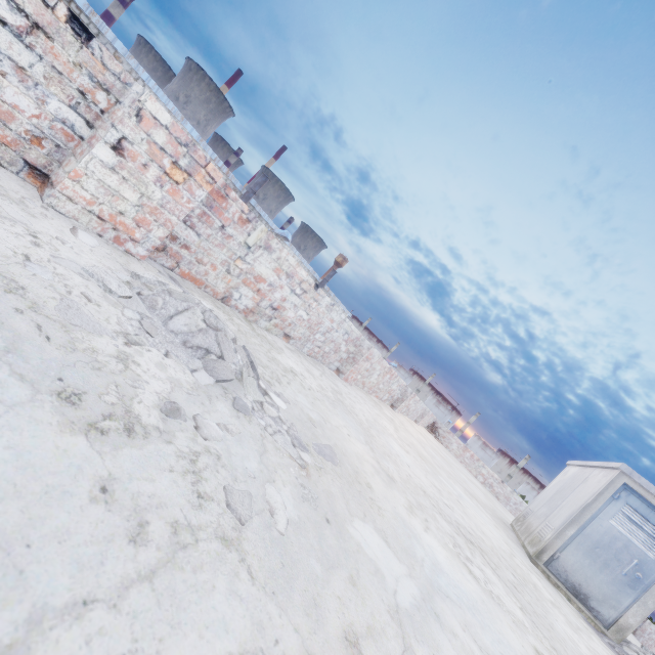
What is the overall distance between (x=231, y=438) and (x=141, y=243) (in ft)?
5.10

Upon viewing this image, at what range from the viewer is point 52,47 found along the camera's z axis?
1537 mm

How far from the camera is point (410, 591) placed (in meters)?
1.41

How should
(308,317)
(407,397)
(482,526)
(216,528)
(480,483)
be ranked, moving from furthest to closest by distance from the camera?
(480,483) → (407,397) → (482,526) → (308,317) → (216,528)

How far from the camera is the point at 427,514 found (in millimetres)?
2721

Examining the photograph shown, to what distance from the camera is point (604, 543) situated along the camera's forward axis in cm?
540

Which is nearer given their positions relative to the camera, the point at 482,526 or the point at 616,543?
the point at 482,526

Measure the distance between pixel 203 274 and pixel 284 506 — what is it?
7.14ft

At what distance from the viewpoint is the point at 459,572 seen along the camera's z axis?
213 cm

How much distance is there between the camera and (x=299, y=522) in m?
1.18

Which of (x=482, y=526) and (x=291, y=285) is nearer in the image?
(x=291, y=285)

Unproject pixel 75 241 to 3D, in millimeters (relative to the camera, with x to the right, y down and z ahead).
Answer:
(-1263, -433, 1640)

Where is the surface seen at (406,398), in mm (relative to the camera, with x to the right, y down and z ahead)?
(2286, 2050, 9438)

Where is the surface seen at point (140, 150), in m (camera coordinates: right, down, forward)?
(-1.04, -0.99, 1.83)

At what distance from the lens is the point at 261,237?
2.96 meters

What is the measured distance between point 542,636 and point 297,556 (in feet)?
9.06

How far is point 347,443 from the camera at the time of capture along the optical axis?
2559 mm

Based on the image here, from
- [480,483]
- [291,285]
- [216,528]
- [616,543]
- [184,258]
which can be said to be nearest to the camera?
[216,528]

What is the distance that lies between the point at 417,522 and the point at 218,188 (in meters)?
2.81

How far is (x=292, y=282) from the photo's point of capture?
360 cm

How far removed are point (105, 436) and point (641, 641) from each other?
19.3m

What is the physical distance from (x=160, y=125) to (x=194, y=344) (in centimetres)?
125

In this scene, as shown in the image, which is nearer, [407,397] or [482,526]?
[482,526]
